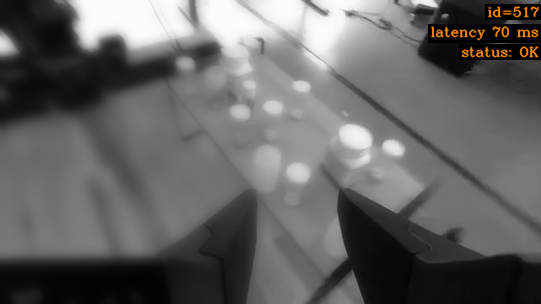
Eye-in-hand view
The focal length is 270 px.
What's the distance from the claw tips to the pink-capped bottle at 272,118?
About 26.8 cm
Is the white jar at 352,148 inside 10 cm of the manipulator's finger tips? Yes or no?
No
